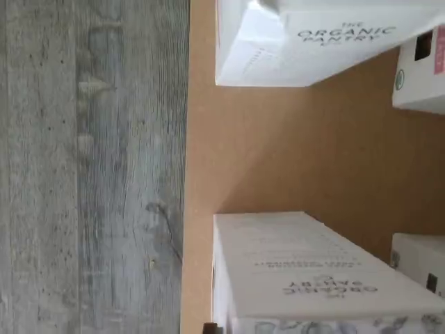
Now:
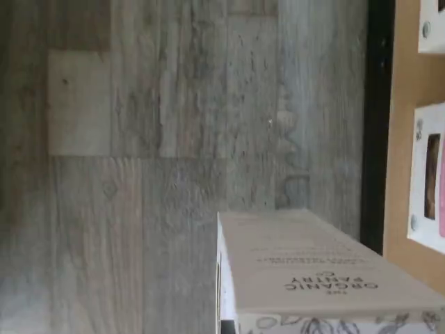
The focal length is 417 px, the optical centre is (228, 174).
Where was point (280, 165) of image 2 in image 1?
[81, 10]
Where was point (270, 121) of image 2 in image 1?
out of view
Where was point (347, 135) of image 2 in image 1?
out of view
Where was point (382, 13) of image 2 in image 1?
out of view
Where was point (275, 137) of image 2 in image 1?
out of view
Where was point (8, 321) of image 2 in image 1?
out of view
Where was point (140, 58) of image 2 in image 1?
out of view
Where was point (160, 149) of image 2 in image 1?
out of view
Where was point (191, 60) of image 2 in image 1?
out of view
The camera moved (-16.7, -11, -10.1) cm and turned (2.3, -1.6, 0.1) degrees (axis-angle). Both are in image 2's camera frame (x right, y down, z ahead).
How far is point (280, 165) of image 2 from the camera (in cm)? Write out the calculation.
In image 1: (81, 10)
Lens distortion: small
Without the rotation = (81, 10) rotated by (-2.3, 1.6, -0.1) degrees = (96, 31)
Parallax in x = 96 - 280 = -184 px
Pixels from centre = 96 - 228 = -132 px
Depth = (focal length * move right - pixels from centre * move ahead) / parallax = (417 * (-16.7) - (-132) * (-10.1)) / (-184) = (-6963.9 - 1333.2) / (-184) = -8297.1 / (-184) = 45.1 cm
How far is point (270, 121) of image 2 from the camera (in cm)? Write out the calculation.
In image 1: out of view, so can't triangulate
Estimated depth ~ 45.1 cm
